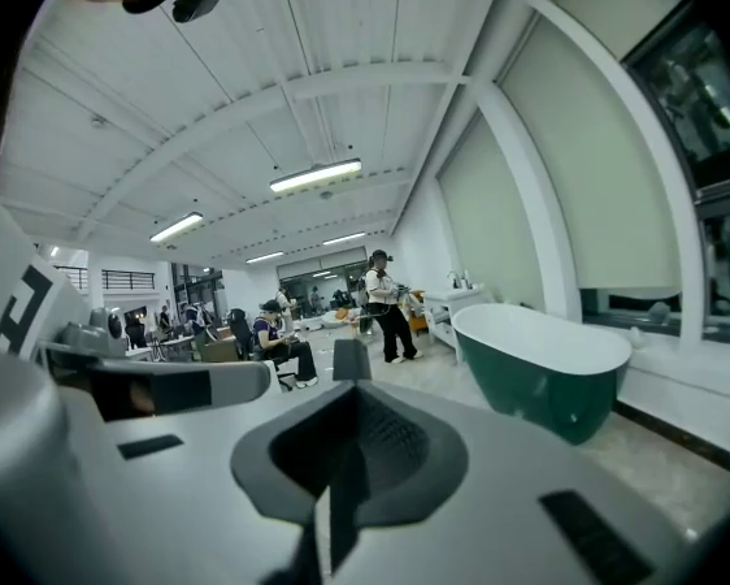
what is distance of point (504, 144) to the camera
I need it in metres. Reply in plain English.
Estimated at 1.16 m.

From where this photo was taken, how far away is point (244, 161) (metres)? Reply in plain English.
Its depth is about 1.88 m.

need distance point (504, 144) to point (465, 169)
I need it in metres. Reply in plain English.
I get 0.90 m.

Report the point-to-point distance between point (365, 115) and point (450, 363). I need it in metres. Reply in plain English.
About 2.96 m.

